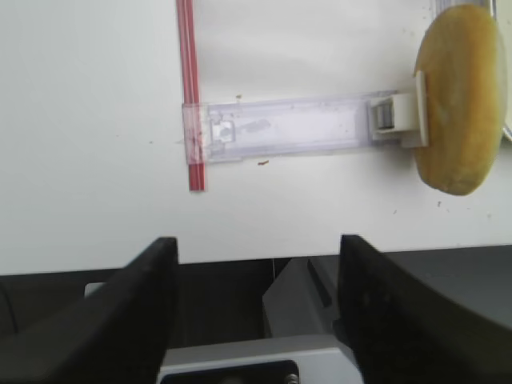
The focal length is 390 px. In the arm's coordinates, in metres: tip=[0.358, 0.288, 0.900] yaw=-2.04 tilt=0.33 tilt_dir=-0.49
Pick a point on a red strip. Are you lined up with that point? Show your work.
Red strip: pixel (189, 38)
Where the gripper would land: (254, 207)
Error right in the picture ≈ -0.042 m
Error up in the picture ≈ 0.111 m
Picture right, in the arm's axes = (cos(yaw), sin(yaw)) = (cos(-2.04), sin(-2.04)) = (-0.452, -0.892)
Picture up, in the arm's axes = (-sin(yaw), cos(yaw)) = (0.892, -0.452)
Move = error right × picture right + error up × picture up = -0.042 × (-0.452, -0.892) + 0.111 × (0.892, -0.452) = (0.118, -0.013) m
New position = tip + move = (0.358, 0.288) + (0.118, -0.013) = (0.476, 0.275) m
Length of the move = √(0.118² + (-0.013)²) = 0.119 m
Lined up (within 0.02 m)? 0.119 ≥ 0.02, so no
